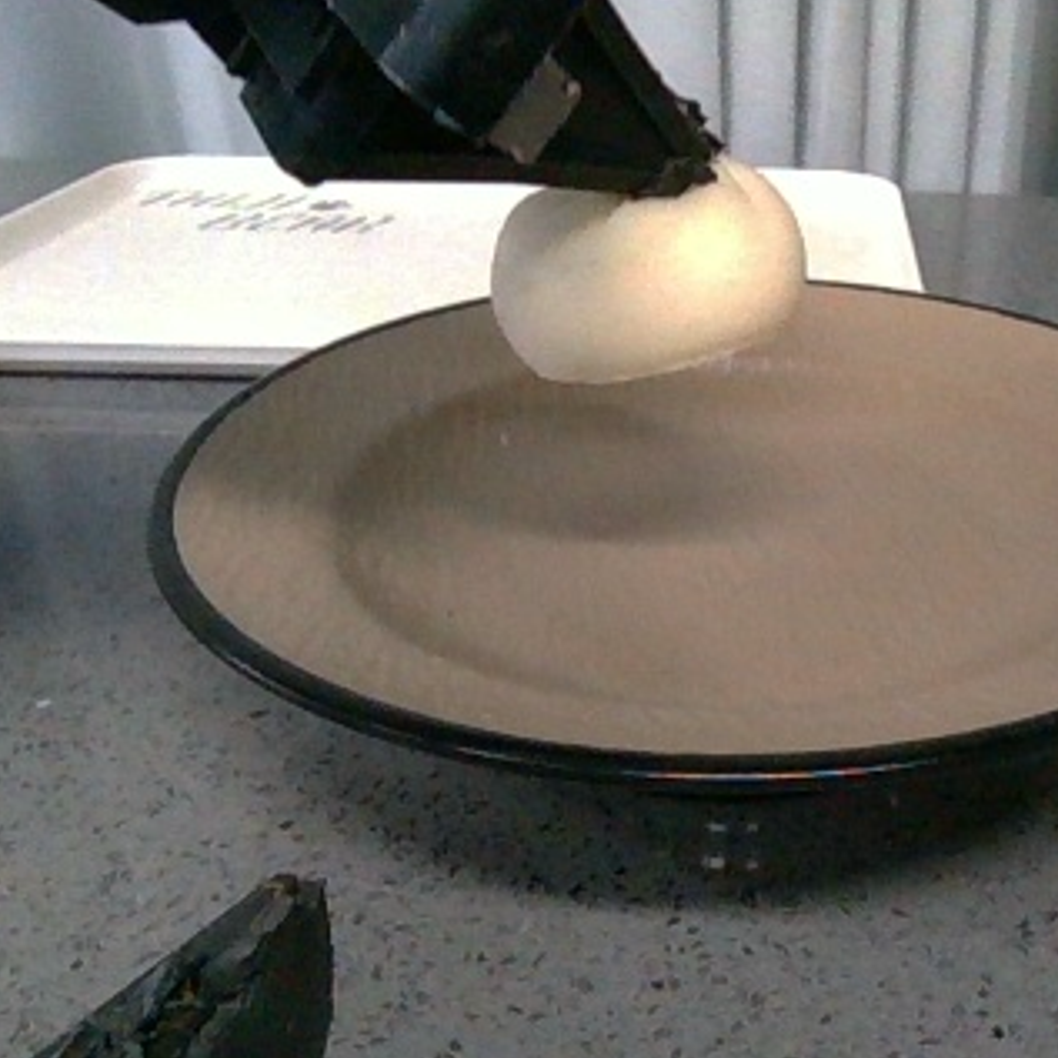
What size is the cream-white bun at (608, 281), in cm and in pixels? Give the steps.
Physical size ≈ 6.5 cm
Opposite edges: (496, 302), (801, 245)
Size in pixels = √((801 - 496)² + (302 - 245)²) = 310 px
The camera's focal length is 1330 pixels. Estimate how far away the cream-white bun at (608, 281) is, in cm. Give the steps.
Depth = focal length · physical size / size in pixels = 1330 · 6.5 / 310 = 27.9 cm
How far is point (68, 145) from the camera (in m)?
0.75
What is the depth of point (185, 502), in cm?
24.3
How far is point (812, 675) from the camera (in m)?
0.25
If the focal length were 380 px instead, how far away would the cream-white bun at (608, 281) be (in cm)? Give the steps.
Depth = focal length · physical size / size in pixels = 380 · 6.5 / 310 = 8.0 cm
